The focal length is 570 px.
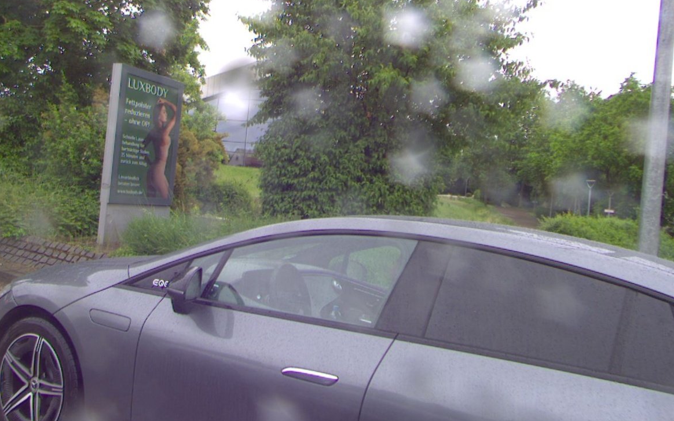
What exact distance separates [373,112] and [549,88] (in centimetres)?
218

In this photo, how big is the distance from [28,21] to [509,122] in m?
10.5

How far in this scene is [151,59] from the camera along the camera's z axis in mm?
13774

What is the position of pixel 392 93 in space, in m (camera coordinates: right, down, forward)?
(0.68, -1.41, 7.23)

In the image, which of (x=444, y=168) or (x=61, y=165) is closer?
(x=444, y=168)

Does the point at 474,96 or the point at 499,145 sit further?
the point at 499,145

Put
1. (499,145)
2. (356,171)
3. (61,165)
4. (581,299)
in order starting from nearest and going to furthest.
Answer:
(581,299) → (356,171) → (499,145) → (61,165)

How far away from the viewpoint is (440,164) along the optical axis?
8449 mm

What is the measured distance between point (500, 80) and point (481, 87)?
436mm

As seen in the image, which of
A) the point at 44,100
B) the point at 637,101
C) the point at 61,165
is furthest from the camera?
the point at 637,101

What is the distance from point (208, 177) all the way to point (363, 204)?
14.4 feet

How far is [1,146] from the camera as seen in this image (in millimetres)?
9969

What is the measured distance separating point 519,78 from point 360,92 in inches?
88.5

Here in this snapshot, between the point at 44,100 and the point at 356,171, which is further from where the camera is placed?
the point at 44,100

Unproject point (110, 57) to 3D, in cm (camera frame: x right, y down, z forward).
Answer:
(-423, -276, 1014)

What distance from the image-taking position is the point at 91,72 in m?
11.2

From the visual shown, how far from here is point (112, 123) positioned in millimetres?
9491

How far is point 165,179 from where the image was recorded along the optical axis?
8.78 metres

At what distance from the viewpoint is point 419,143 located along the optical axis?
8.06 meters

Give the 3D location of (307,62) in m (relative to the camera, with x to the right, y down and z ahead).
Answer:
(-0.41, -1.92, 7.65)

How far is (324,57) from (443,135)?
2.33m

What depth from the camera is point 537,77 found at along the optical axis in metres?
7.68

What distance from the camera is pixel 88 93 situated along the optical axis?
10508 millimetres
